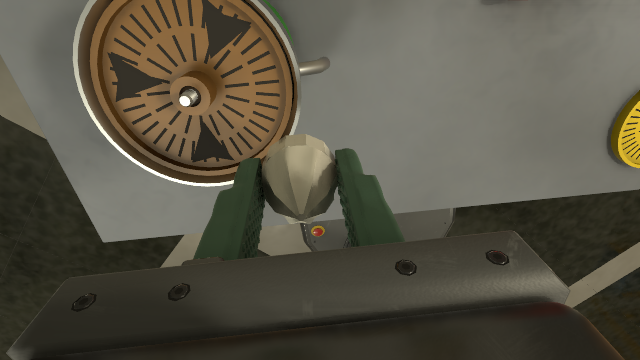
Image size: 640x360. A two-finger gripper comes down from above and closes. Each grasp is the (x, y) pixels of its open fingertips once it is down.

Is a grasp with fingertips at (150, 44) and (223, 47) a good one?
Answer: No

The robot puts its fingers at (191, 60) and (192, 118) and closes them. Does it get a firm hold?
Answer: Yes

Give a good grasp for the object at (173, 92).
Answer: [[166, 62], [222, 118]]

